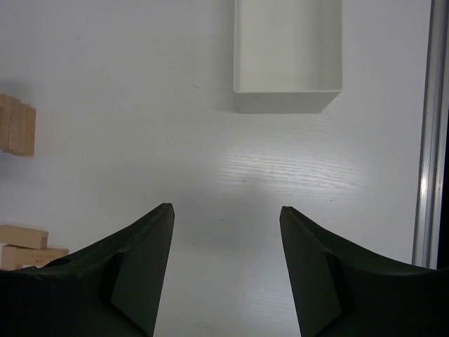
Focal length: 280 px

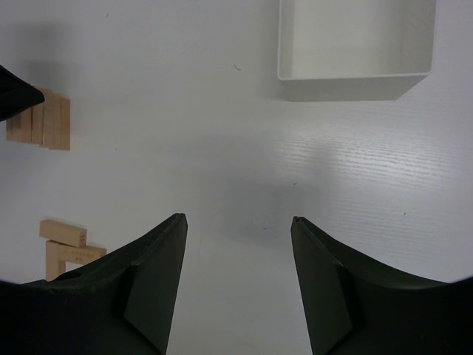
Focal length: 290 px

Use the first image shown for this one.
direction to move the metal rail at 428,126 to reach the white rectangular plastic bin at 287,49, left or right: left
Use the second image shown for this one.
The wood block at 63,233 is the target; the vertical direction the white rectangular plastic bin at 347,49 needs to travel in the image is down.
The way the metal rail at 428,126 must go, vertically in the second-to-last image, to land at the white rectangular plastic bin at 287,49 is up.
